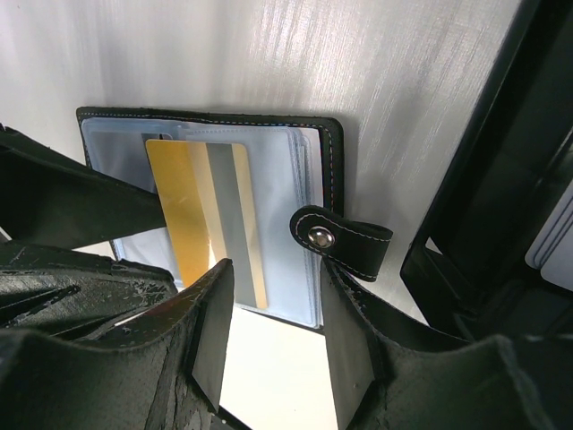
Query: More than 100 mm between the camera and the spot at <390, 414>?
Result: no
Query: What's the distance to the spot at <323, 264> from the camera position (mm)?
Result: Looking through the camera, the spot at <323, 264> is about 139 mm away.
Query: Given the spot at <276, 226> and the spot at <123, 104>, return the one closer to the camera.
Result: For the spot at <276, 226> versus the spot at <123, 104>, closer to the camera is the spot at <276, 226>.
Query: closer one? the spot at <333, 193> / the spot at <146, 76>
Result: Comparing the spot at <333, 193> and the spot at <146, 76>, the smaller distance from the camera belongs to the spot at <333, 193>.
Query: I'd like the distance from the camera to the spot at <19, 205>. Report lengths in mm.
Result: Along the camera's viewing axis, the spot at <19, 205> is 160 mm out.
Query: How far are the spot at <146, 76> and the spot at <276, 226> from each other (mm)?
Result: The vector from the spot at <146, 76> to the spot at <276, 226> has a length of 95 mm.
